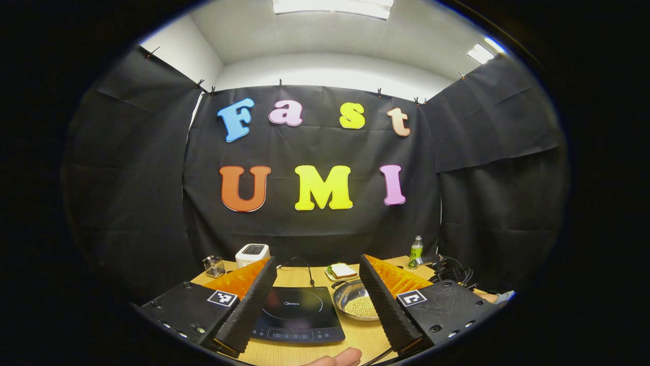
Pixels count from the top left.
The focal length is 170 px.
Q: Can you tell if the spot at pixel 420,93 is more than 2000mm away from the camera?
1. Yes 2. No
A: 2
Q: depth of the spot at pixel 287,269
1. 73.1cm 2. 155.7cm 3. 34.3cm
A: 1
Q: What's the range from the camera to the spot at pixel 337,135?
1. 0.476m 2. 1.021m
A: 2
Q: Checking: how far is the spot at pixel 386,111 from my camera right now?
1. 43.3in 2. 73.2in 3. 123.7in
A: 1
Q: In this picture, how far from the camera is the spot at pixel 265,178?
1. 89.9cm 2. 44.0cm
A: 1
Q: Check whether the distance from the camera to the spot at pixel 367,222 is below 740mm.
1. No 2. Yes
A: 1
